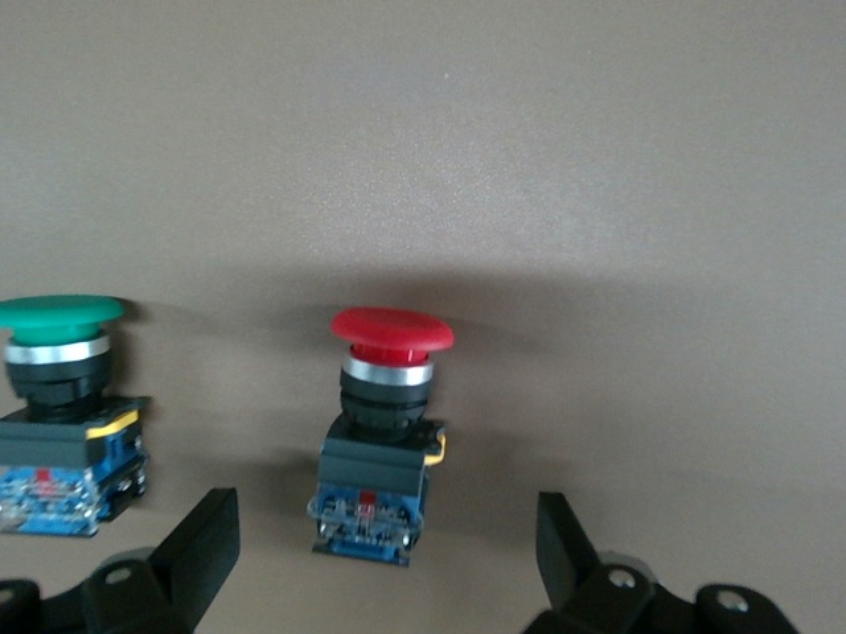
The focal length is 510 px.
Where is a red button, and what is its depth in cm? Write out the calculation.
Position in the image: (386, 336)
Edges: (333, 332), (453, 341)
Apparent size = sqrt((453 - 333)**2 + (341 - 332)**2) = 120 px
Physical size ~ 3.8 cm
Depth = focal length * physical size / apparent size = 510 * 3.8 / 120 = 16.1 cm
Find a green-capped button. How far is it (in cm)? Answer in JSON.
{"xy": [48, 320], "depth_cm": 15.7}
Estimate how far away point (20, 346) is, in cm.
16.0
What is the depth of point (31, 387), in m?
0.162
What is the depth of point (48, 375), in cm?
16.1
